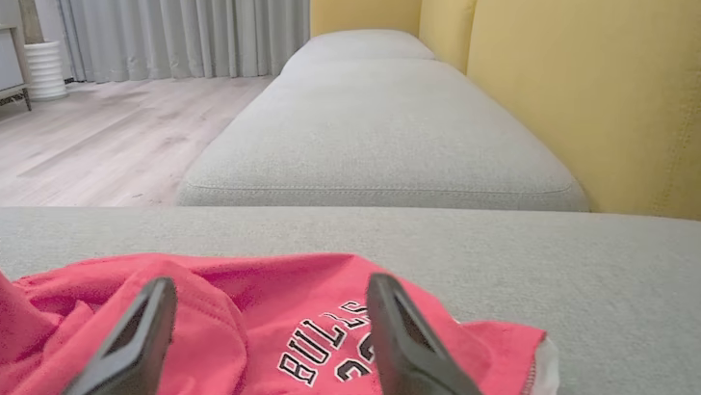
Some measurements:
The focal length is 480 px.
### From this vantage point, how far off is the yellow backrest @ 687,60? Tell me briefly.
The scene depth at the yellow backrest @ 687,60 is 56.2cm.

### If I drew a straight line from the spot at pixel 510,373 to the red garment @ 243,350, how long would it be? Use a full sentence.
The red garment @ 243,350 lies at a distance from the spot at pixel 510,373 of about 11.9cm.

### Depth estimate for the red garment @ 243,350, please. Use a full sentence.
The camera sees the red garment @ 243,350 at a depth of 21.4cm.

### What's the camera's distance to the spot at pixel 409,116? Use a full sentence.
In camera coordinates, the spot at pixel 409,116 has a depth of 83.0cm.

### what is the distance from camera to the spot at pixel 276,355 minus the distance to the spot at pixel 125,375
Use a full sentence.
The range offset of the spot at pixel 276,355 beyond the spot at pixel 125,375 is 15.3cm.

